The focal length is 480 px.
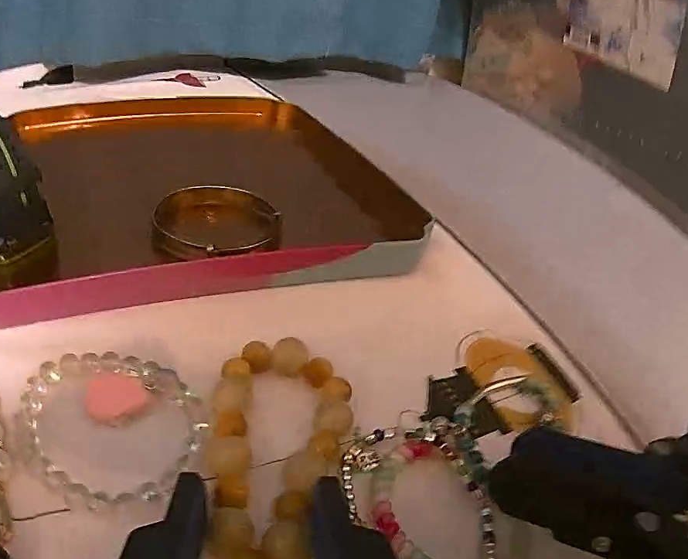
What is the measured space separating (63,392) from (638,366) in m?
0.272

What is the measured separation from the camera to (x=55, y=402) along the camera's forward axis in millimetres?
130

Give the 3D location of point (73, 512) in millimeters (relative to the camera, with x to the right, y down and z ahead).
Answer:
(-73, 62, 102)

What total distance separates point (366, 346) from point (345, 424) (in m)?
0.045

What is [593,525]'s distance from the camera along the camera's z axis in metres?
0.097

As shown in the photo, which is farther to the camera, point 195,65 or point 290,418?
point 195,65

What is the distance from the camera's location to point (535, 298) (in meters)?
0.247

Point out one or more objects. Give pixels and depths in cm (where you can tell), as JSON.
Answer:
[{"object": "gold bangle", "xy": [214, 221]}, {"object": "white tabletop", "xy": [416, 314], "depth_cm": 20.9}, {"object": "pink-walled tin tray", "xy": [138, 294], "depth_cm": 17.1}, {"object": "yellow bead bracelet", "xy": [278, 461]}]

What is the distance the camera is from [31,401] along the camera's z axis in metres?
0.127

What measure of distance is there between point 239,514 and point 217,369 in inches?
2.28

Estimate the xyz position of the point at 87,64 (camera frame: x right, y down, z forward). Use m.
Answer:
(-0.263, -0.252, 0.432)

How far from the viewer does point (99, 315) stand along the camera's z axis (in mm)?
166

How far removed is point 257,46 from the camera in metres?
0.496

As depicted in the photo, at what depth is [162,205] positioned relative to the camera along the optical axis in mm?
227

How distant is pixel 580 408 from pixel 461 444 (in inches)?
2.77

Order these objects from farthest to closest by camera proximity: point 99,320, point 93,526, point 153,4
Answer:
point 153,4, point 99,320, point 93,526

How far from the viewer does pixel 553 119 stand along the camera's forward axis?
23.01 inches

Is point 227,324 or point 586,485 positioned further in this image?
point 227,324
